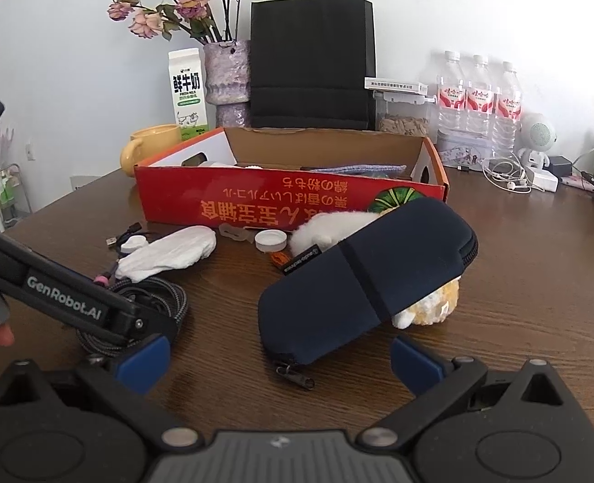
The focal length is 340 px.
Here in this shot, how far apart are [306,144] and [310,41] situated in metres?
0.26

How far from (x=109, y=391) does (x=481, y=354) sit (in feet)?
0.72

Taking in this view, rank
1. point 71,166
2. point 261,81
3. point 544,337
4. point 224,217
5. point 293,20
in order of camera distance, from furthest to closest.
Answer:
point 71,166
point 261,81
point 293,20
point 224,217
point 544,337

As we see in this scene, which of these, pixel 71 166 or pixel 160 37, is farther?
pixel 71 166

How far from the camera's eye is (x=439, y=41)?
587 mm

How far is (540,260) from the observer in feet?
0.98

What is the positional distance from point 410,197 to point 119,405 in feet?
0.89

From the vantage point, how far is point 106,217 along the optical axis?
40.8 cm

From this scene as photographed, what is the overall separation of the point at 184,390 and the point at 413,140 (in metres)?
0.44

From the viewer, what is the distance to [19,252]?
10.4cm

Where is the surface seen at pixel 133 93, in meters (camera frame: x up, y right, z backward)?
(0.482, -0.516, -0.926)

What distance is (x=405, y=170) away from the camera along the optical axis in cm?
48.9

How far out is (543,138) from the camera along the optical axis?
1.752 feet

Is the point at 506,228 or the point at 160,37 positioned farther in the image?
the point at 160,37

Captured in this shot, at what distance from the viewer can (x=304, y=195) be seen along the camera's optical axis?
1.019ft

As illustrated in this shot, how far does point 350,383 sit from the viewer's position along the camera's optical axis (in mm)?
186

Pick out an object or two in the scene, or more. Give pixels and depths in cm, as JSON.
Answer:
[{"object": "white plush toy", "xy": [426, 311], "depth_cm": 20.3}, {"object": "navy zip pouch", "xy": [367, 284], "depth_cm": 18.2}]

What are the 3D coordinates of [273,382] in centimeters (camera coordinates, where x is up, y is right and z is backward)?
(-8.3, -1.4, -18.8)
